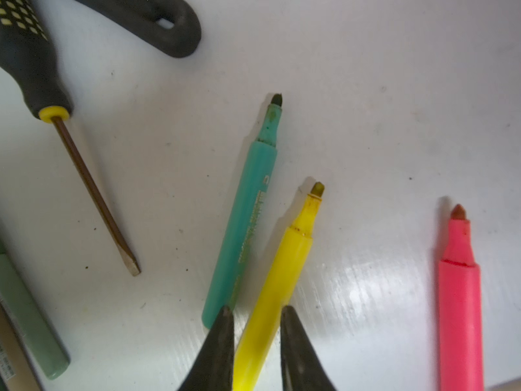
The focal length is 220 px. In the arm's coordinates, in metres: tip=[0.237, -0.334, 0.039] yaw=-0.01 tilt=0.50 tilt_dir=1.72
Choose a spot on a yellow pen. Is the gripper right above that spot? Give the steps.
Yellow pen: pixel (261, 327)
Spot straight below the gripper: (259, 302)
Gap right in the image ≈ 0.001 m
Gap up in the image ≈ -0.012 m
Image right, in the arm's axes = (cos(yaw), sin(yaw)) = (cos(-0.01), sin(-0.01)) = (1.000, -0.010)
Image up, in the arm's axes = (-sin(yaw), cos(yaw)) = (0.010, 1.000)
Move = gap right * image right + gap up * image up = 0.001 * (1.000, -0.010) + (-0.012) * (0.010, 1.000) = (0.001, -0.012) m
Goal = tip + move = (0.237, -0.334) + (0.001, -0.012) = (0.238, -0.346) m
Distance to move = sqrt(0.001^2 + (-0.012)^2) = 0.012 m
Lined up (within 0.02 m)? 0.012 < 0.02, so yes
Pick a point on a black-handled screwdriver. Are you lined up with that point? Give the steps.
Black-handled screwdriver: pixel (5, 22)
Spot straight below the gripper: (259, 302)
Gap right in the image ≈ -0.130 m
Gap up in the image ≈ 0.135 m
Image right, in the arm's axes = (cos(yaw), sin(yaw)) = (cos(-0.01), sin(-0.01)) = (1.000, -0.010)
Image up, in the arm's axes = (-sin(yaw), cos(yaw)) = (0.010, 1.000)
Move = gap right * image right + gap up * image up = -0.130 * (1.000, -0.010) + 0.135 * (0.010, 1.000) = (-0.129, 0.136) m
Goal = tip + move = (0.237, -0.334) + (-0.129, 0.136) = (0.108, -0.198) m
Distance to move = sqrt((-0.129)^2 + 0.136^2) = 0.187 m
Lined up (within 0.02 m)? 0.187 >= 0.02, so no
